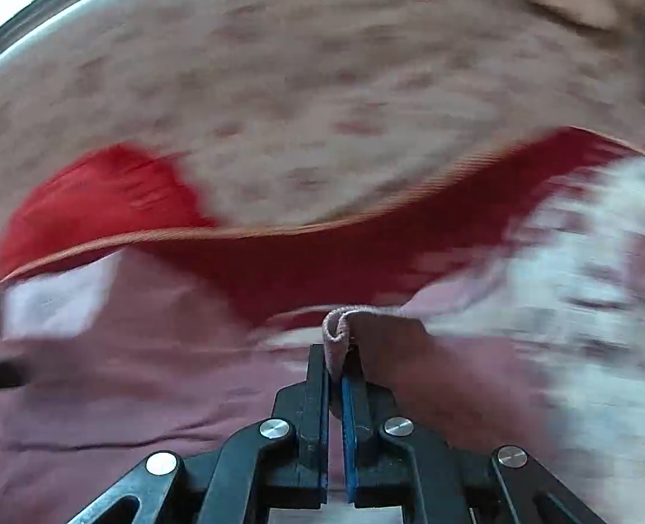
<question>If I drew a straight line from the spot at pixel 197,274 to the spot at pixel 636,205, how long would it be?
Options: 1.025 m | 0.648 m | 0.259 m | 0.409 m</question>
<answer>0.409 m</answer>
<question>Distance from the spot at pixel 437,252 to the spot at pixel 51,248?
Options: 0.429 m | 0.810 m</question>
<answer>0.429 m</answer>
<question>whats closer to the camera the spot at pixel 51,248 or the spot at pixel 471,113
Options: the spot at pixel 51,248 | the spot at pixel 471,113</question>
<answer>the spot at pixel 51,248</answer>
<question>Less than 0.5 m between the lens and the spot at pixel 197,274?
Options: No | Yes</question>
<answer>Yes</answer>
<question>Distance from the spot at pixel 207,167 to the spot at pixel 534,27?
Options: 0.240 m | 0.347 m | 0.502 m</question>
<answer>0.502 m</answer>
